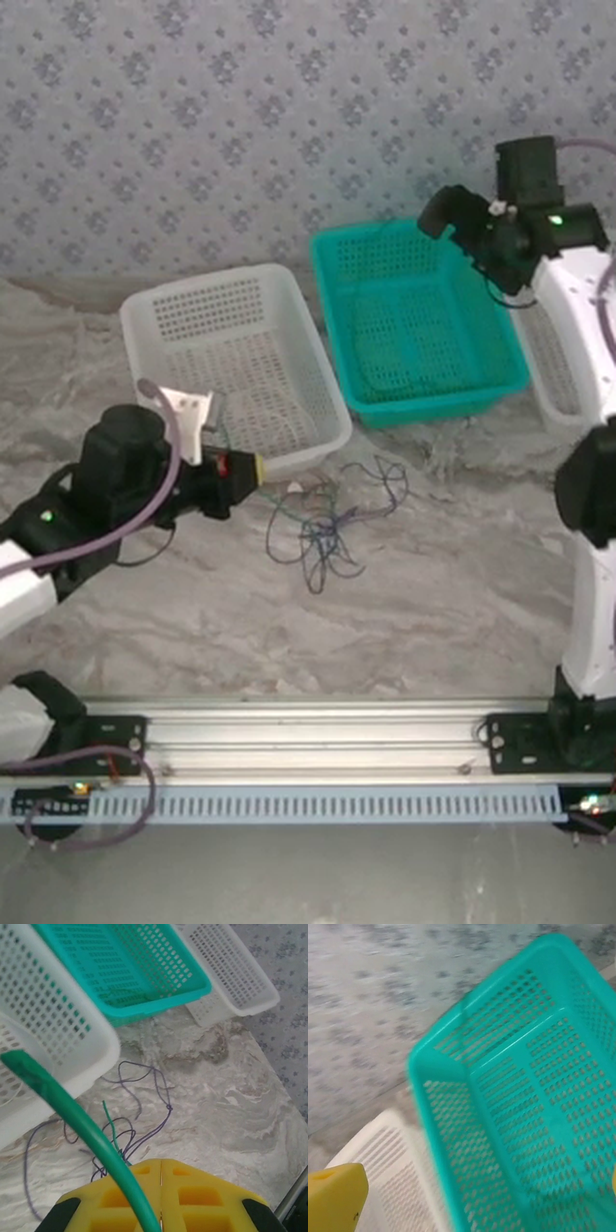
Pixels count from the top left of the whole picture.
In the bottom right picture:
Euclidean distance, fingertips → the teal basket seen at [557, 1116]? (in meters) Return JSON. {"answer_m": 0.259}
